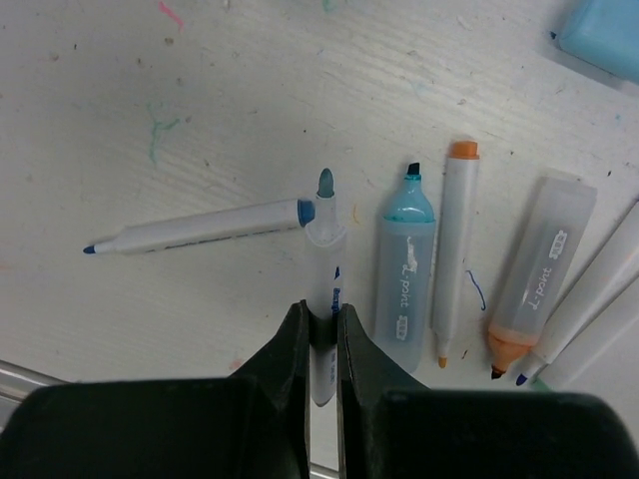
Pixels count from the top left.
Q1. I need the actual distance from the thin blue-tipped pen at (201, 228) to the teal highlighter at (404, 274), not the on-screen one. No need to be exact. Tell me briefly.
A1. Somewhere around 98 mm.

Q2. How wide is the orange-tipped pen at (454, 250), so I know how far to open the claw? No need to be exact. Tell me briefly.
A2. I'd say 14 mm.

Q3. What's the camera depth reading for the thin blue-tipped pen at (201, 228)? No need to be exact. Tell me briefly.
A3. Maybe 187 mm.

